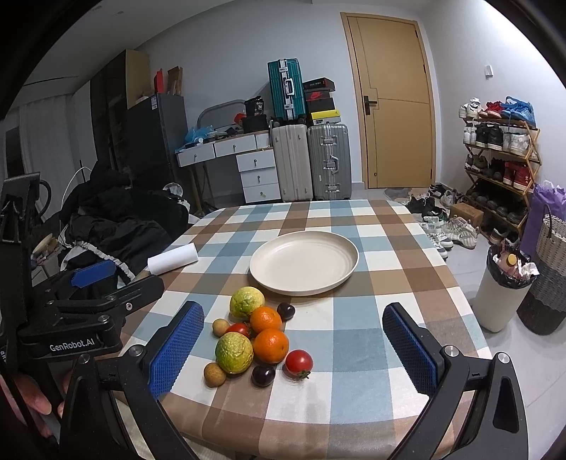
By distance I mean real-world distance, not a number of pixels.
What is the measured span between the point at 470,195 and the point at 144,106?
126.00 inches

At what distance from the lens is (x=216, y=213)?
2.537 ft

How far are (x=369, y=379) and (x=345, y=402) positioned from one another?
0.128 ft

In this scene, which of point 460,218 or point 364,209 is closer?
point 364,209

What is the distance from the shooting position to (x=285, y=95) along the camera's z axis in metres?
1.553

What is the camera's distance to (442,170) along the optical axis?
6.656 ft

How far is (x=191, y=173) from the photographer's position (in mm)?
2148

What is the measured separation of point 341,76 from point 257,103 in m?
0.982

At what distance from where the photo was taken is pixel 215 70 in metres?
1.769

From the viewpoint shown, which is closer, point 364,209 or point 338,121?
point 364,209

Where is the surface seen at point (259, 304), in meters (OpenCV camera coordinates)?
(-0.048, 0.083, 0.294)

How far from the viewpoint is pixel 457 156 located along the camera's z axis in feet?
5.425

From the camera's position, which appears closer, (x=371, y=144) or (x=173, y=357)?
(x=173, y=357)

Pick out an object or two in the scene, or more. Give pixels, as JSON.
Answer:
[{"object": "bin", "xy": [502, 293]}]

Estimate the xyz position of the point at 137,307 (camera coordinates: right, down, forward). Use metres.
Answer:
(-0.108, 0.043, 0.118)

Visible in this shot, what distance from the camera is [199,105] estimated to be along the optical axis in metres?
1.992

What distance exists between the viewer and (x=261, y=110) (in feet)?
5.471

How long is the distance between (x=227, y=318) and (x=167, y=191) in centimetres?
110.3
